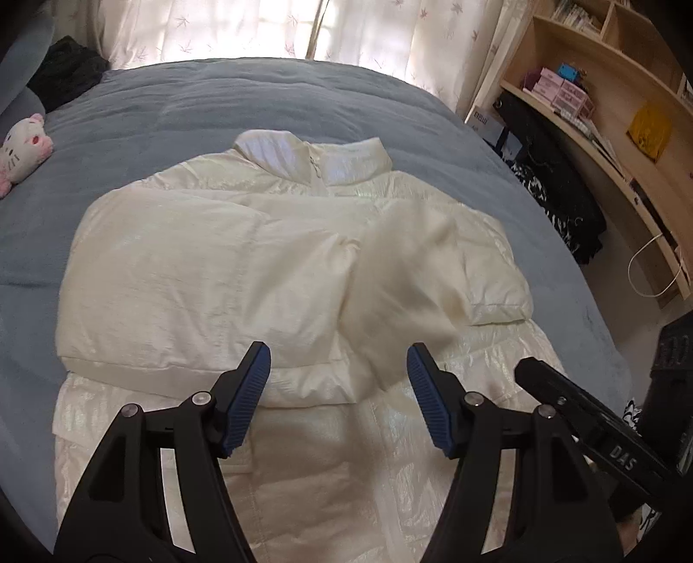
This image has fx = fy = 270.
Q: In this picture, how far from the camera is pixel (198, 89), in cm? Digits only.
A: 43.8
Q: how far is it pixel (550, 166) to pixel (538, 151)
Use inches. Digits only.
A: 4.1
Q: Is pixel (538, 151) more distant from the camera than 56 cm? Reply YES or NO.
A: YES
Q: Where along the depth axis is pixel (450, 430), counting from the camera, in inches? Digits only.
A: 2.7
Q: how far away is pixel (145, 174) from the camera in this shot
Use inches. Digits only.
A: 11.1
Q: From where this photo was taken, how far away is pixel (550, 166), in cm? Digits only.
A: 89.6
